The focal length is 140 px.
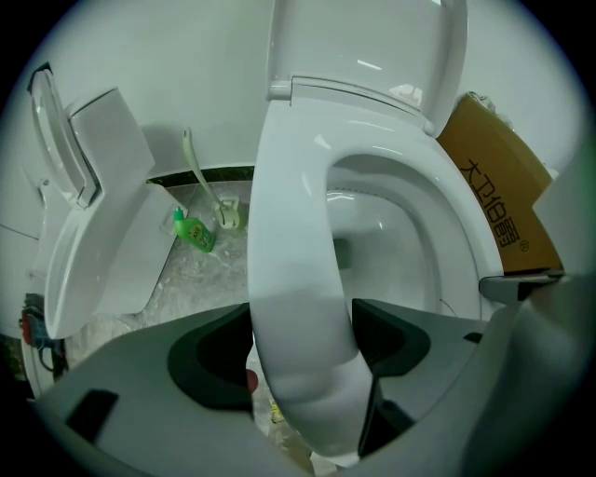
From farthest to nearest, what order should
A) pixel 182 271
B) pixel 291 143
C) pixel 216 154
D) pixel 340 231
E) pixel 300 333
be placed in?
pixel 216 154 > pixel 182 271 > pixel 340 231 > pixel 291 143 > pixel 300 333

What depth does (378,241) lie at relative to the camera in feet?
1.082

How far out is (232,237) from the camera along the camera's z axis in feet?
1.897

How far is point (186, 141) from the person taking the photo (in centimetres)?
24.4

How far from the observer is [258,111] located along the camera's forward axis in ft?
1.340

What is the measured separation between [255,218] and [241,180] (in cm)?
72.6

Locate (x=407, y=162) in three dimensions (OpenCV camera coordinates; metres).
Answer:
(0.172, -0.117, 0.178)

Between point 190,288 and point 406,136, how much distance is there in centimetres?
81.2

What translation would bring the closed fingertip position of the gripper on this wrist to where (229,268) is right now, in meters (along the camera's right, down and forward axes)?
(-0.288, 0.080, 0.414)

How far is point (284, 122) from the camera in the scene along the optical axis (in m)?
0.144

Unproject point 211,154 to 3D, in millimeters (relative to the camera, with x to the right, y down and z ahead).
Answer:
(-415, -386, 552)

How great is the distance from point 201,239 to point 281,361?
534 millimetres

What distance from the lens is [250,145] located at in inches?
21.21

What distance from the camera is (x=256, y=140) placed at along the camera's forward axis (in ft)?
1.697

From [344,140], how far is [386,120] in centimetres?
15.9

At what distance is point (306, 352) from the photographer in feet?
0.277

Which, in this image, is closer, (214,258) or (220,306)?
(220,306)

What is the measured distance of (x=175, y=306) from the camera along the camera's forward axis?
0.442 meters

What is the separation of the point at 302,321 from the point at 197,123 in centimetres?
73.3

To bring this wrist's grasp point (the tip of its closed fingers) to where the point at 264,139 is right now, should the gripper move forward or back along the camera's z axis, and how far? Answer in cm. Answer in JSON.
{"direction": "forward", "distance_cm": 2.3}

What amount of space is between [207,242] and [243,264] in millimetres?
172

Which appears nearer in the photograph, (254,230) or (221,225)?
(254,230)

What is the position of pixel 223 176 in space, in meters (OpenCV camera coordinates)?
(-0.409, -0.320, 0.680)

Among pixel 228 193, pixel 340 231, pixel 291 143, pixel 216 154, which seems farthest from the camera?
pixel 228 193

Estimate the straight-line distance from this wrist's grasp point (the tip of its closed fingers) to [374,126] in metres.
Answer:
0.269

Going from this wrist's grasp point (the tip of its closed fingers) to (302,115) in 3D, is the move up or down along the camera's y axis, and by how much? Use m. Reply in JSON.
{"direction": "up", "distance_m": 0.211}

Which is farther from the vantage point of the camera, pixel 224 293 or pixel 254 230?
pixel 224 293
